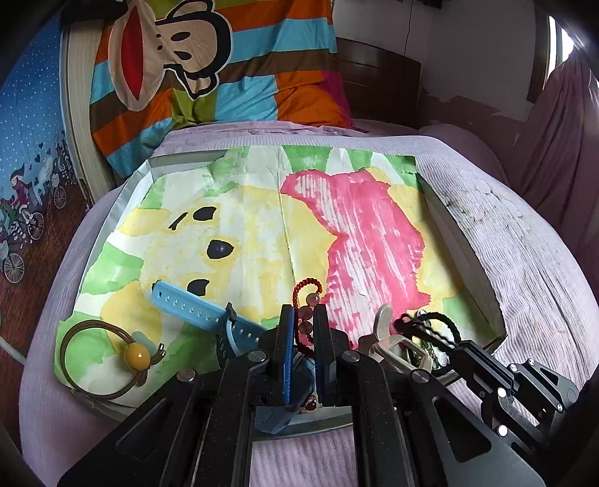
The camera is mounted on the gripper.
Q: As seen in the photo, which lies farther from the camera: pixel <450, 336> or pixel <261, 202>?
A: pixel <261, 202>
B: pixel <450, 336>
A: A
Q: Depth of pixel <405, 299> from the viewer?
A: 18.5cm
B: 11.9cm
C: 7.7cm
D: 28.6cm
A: A
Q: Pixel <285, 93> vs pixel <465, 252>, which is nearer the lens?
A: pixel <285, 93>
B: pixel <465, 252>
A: B
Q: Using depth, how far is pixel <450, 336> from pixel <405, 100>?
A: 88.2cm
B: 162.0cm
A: B
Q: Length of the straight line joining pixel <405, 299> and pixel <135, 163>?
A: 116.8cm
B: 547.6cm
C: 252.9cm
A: A
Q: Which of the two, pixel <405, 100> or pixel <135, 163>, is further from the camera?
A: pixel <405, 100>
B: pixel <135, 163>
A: A
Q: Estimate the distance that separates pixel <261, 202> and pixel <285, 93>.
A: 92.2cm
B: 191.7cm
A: A
